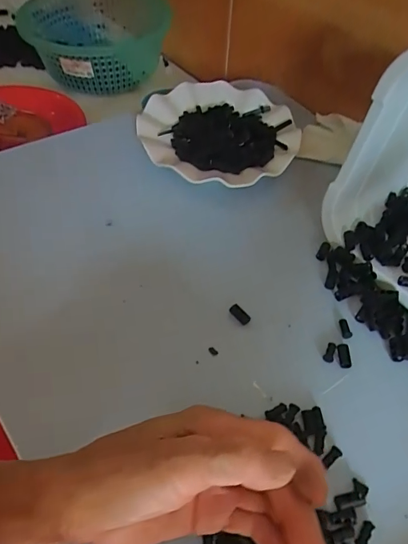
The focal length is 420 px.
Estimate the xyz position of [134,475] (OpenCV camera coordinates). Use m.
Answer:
(-0.032, 0.093, 0.191)

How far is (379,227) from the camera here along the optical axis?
39.3 centimetres

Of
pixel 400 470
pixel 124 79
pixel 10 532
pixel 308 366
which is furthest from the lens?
pixel 124 79

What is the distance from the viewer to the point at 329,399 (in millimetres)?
311

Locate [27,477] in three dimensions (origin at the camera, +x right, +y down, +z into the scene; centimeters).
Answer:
(-9.2, 10.7, 21.7)

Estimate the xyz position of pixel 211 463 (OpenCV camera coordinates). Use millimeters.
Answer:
(4, 90, 195)

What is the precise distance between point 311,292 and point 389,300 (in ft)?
0.211

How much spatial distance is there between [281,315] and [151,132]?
26.5 cm

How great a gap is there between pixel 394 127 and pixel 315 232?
112mm

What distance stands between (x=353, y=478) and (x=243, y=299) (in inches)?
5.98

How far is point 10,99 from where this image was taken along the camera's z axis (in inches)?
26.23

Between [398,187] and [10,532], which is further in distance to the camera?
[398,187]

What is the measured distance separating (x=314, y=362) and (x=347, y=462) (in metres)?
0.074

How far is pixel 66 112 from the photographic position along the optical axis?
643 millimetres

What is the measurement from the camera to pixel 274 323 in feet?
1.139

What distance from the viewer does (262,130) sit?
486mm

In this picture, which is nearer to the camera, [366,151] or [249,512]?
[249,512]

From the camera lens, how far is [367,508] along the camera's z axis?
0.871ft

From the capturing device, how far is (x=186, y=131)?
0.478m

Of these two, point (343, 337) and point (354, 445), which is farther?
point (343, 337)

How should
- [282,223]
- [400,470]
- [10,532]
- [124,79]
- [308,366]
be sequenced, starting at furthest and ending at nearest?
[124,79] → [282,223] → [308,366] → [400,470] → [10,532]

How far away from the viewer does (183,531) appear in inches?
8.85

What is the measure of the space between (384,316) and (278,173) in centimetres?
18.2
